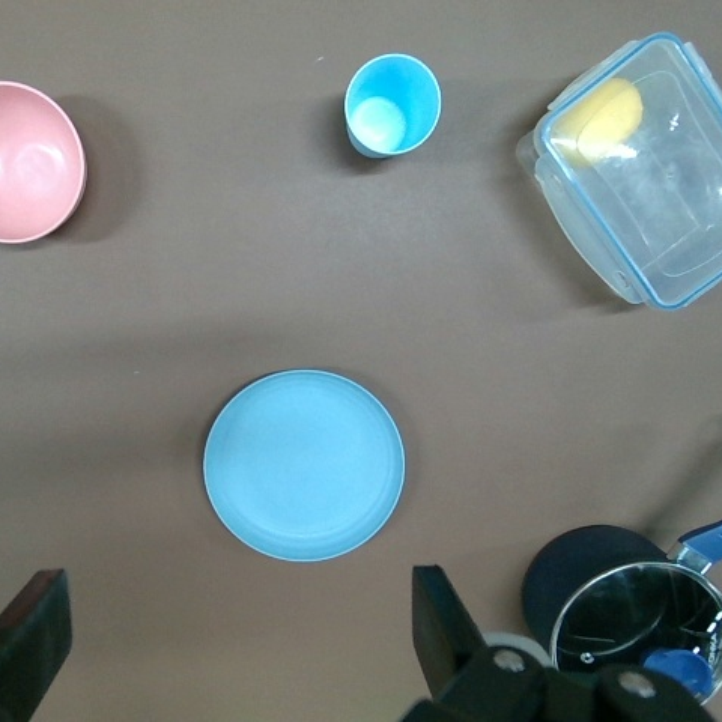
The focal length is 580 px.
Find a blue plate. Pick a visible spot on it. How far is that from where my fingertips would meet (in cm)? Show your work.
Where the fingertips would meet: pixel (243, 575), depth ≈ 16.4 cm
Blue plate: pixel (303, 450), depth ≈ 59.4 cm
Ahead = object depth - fingertip depth = 59.4 - 16.4 = 43.0 cm
Right of the fingertips ≈ 3.2 cm
Down from the fingertips ≈ 2.9 cm
Distance = sqrt(ahead^2 + right^2 + down^2) = sqrt(43.0^2 + 3.2^2 + 2.9^2) = 43.2 cm
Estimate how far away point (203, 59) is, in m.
0.535
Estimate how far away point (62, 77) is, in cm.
54.0
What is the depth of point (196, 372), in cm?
58.5
